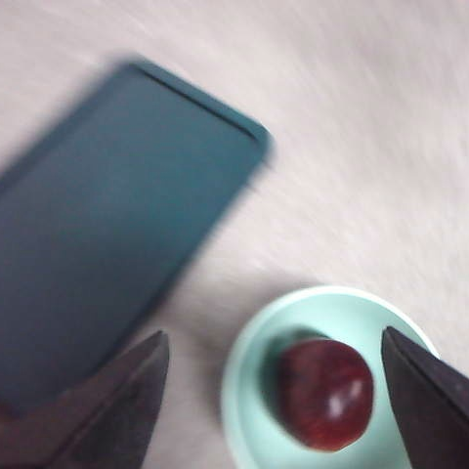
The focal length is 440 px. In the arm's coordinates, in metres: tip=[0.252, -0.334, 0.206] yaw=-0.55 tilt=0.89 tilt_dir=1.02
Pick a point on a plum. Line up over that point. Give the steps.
Plum: at (327, 393)
Spot straight below the gripper: (279, 419)
Error right in the image ~ 0.025 m
Error up in the image ~ 0.009 m
Image right, in the arm's axes = (cos(yaw), sin(yaw)) = (cos(-0.55), sin(-0.55)) = (0.853, -0.523)
Image up, in the arm's axes = (-sin(yaw), cos(yaw)) = (0.523, 0.853)
Move = error right * image right + error up * image up = 0.025 * (0.853, -0.523) + 0.009 * (0.523, 0.853) = (0.026, -0.005) m
Goal = tip + move = (0.252, -0.334) + (0.026, -0.005) = (0.278, -0.339) m
Length of the move = sqrt(0.026**2 + (-0.005)**2) = 0.026 m
Already lined up (within 0.02 m)? 0.026 >= 0.02, so no
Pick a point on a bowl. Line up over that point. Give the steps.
Bowl: at (246, 391)
Spot straight below the gripper: (279, 419)
Error right in the image ~ -0.020 m
Error up in the image ~ 0.019 m
Image right, in the arm's axes = (cos(yaw), sin(yaw)) = (cos(-0.55), sin(-0.55)) = (0.853, -0.523)
Image up, in the arm's axes = (-sin(yaw), cos(yaw)) = (0.523, 0.853)
Move = error right * image right + error up * image up = -0.020 * (0.853, -0.523) + 0.019 * (0.523, 0.853) = (-0.007, 0.027) m
Goal = tip + move = (0.252, -0.334) + (-0.007, 0.027) = (0.245, -0.307) m
Length of the move = sqrt((-0.007)**2 + 0.027**2) = 0.028 m
Already lined up (within 0.02 m)? 0.028 >= 0.02, so no
